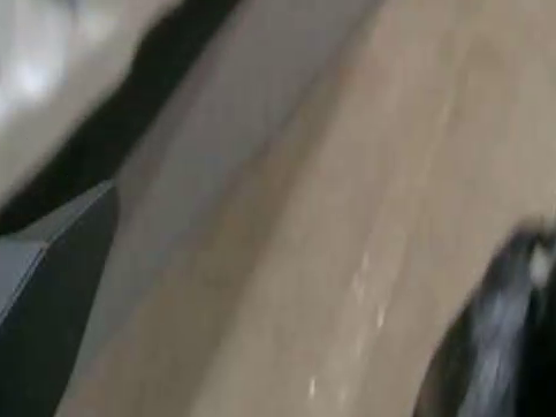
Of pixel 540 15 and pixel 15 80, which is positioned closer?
pixel 15 80

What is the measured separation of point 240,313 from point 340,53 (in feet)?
1.268

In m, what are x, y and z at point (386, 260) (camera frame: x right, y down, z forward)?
(0.117, 0.042, 0.606)

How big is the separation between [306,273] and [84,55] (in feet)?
1.166

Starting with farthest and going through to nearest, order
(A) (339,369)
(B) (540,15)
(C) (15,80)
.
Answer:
(B) (540,15)
(A) (339,369)
(C) (15,80)

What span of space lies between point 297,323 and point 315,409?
8.0 centimetres

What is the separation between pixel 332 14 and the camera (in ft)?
2.613

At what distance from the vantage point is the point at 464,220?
2.043 feet

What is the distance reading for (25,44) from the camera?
0.270m

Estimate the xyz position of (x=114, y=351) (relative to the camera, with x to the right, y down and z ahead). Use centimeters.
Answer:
(-16.8, 11.0, 58.4)

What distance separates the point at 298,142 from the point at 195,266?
196 millimetres

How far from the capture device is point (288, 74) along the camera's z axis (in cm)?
73.2

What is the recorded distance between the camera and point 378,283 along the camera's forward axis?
59.2 centimetres

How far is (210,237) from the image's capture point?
0.660 metres

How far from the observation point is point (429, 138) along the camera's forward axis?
0.712 m

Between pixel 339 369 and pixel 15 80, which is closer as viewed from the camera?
pixel 15 80

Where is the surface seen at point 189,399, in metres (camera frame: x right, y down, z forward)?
(-0.084, 0.136, 0.543)

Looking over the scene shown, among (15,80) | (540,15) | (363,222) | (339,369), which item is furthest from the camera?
(540,15)

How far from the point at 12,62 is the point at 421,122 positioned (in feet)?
1.853

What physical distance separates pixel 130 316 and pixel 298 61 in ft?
1.073

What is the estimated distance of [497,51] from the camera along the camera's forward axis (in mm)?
804

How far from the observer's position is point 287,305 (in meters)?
0.594
